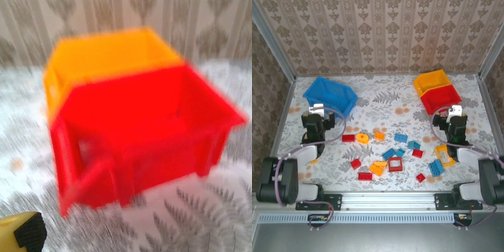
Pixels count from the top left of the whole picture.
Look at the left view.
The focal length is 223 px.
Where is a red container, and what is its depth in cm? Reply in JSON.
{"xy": [143, 131], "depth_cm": 29.8}
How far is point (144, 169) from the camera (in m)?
0.202
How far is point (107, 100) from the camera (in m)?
0.263
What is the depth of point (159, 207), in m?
0.222
